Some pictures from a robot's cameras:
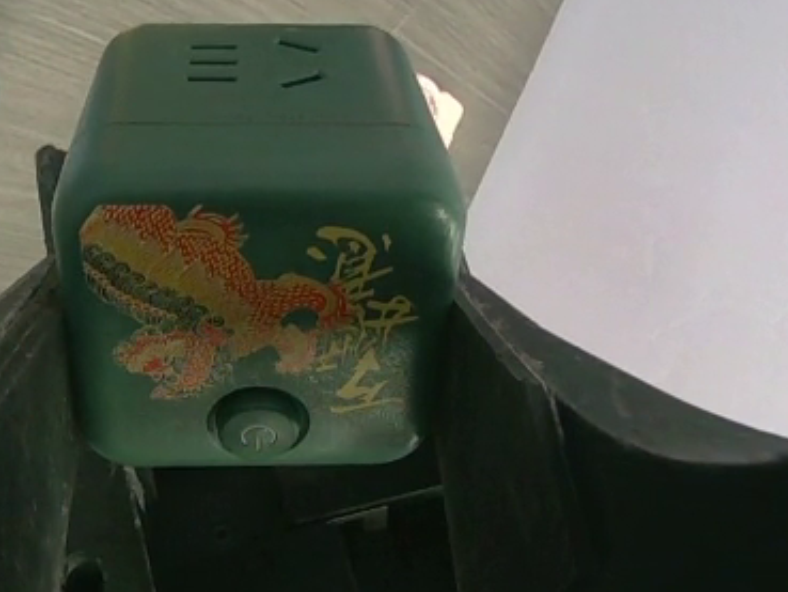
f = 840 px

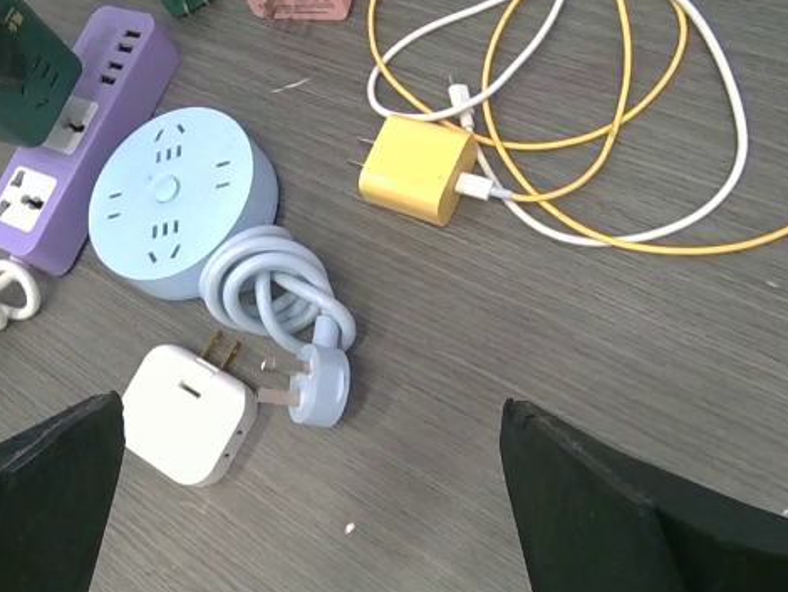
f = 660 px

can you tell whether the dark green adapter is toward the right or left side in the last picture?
left
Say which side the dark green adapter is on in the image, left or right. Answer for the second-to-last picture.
left
